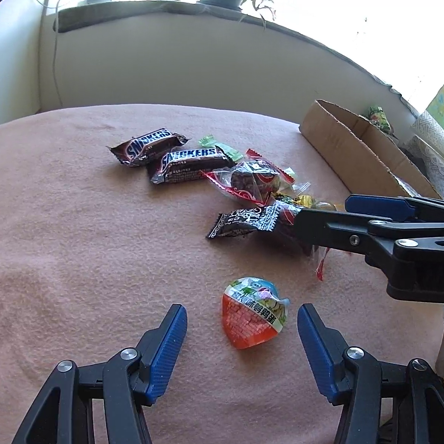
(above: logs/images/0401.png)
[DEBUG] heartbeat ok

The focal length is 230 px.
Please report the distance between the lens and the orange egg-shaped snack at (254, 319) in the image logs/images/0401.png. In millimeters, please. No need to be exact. 124
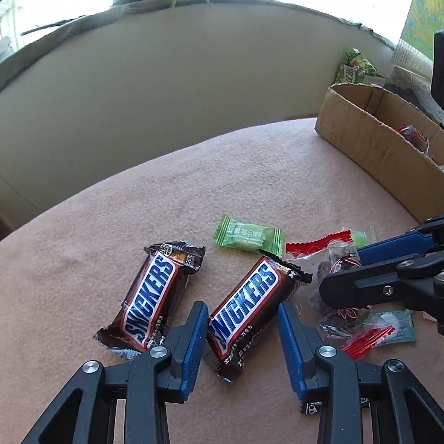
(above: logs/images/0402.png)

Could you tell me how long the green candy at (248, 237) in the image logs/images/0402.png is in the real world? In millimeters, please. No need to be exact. 46
